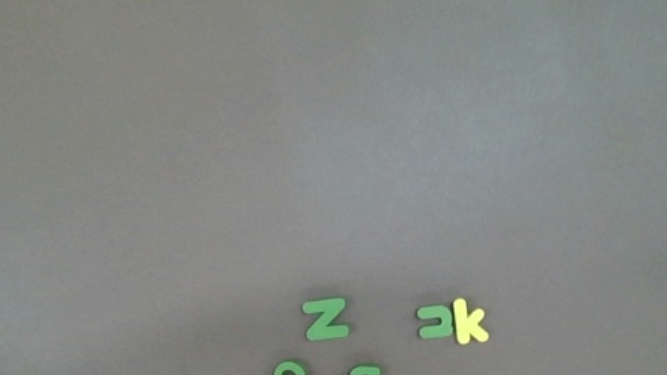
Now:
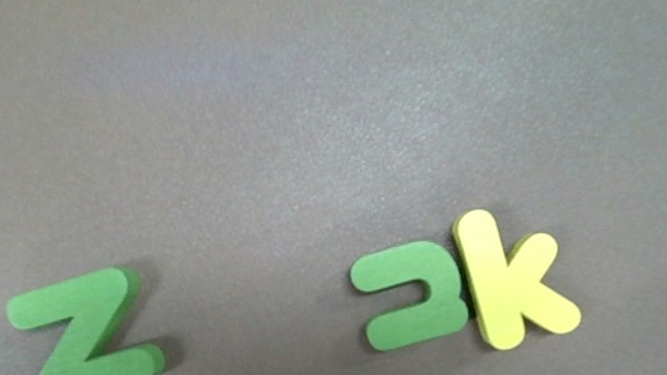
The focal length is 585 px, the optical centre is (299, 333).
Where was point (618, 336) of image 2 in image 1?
[501, 345]
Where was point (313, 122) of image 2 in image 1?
[413, 261]
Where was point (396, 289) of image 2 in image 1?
[431, 319]
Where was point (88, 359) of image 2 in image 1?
[326, 326]
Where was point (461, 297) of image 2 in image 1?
[451, 325]
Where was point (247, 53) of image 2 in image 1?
[395, 235]
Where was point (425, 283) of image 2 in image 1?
[440, 319]
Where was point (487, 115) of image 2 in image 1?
[469, 267]
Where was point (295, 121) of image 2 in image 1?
[407, 259]
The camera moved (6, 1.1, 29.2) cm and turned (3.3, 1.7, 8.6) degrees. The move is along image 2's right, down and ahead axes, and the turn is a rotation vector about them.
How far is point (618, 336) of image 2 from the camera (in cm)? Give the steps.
In image 1: (501, 345)
Lens distortion: small
Without the rotation = (501, 345) rotated by (-3.3, -1.7, -8.6) degrees = (484, 350)
Shift in x = 484 - 618 = -134 px
Pixels from centre = 484 - 299 = 185 px
Depth = (focal length * move right - pixels from centre * move ahead) / shift = (585 * 6 - 185 * 29.2) / (-134) = (3510 - 5402) / (-134) = -1892 / (-134) = 14.1 cm
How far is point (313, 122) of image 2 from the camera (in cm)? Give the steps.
In image 1: (413, 261)
Lens distortion: small
Without the rotation = (413, 261) rotated by (-3.3, -1.7, -8.6) degrees = (385, 280)
Shift in y = 280 - 122 = 158 px
Pixels from centre = 280 - 333 = -53 px
Depth = (focal length * move down - pixels from centre * move ahead) / shift = (585 * 1.1 - (-53) * 29.2) / 158 = (643.5 - (-1547.6)) / 158 = 2191.1 / 158 = 13.9 cm
